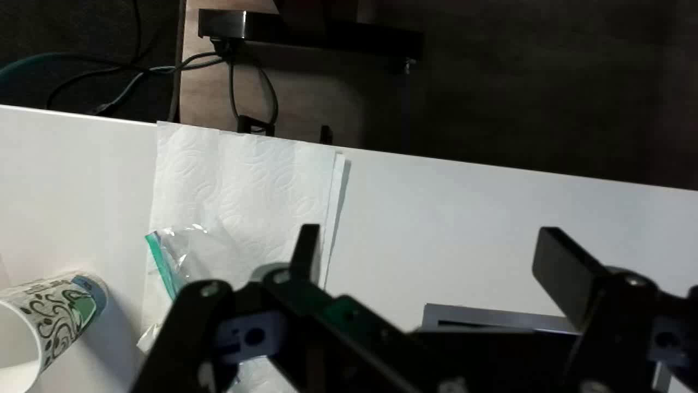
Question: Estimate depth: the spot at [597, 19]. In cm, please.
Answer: 117.5 cm.

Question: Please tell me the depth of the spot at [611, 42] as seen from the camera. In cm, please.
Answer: 118.2 cm.

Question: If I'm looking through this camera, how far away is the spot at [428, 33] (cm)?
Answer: 117.3 cm.

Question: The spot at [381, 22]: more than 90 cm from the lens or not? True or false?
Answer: True.

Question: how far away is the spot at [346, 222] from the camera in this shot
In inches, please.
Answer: 16.5 in.

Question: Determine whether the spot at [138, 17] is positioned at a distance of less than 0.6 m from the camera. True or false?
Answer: False.

